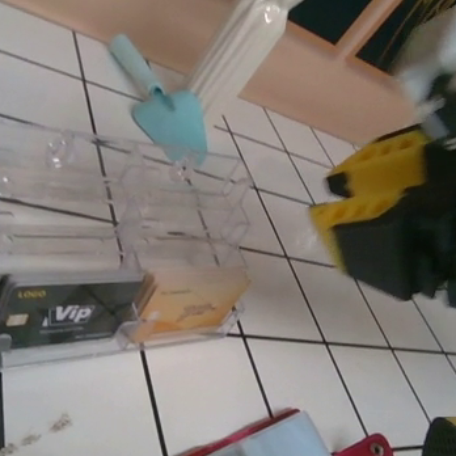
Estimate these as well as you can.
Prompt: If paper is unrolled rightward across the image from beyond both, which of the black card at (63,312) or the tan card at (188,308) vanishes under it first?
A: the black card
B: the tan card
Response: A

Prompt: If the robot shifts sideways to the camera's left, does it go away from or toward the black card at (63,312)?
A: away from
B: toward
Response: B

